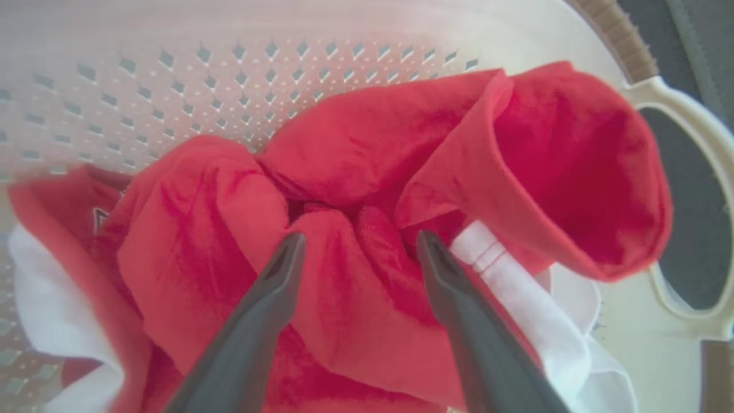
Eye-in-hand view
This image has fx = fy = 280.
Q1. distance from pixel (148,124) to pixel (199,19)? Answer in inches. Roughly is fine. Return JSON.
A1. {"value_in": 3}

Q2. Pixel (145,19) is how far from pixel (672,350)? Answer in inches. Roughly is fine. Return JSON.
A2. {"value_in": 29}

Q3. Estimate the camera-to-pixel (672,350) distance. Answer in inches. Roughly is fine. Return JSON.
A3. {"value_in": 17}

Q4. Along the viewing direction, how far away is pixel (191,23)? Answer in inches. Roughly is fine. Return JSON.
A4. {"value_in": 4}

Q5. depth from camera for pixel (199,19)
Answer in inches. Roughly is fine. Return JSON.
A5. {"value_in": 4}

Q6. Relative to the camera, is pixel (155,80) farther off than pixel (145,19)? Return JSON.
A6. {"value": true}

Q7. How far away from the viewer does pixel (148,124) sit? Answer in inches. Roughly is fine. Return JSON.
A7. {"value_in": 6}

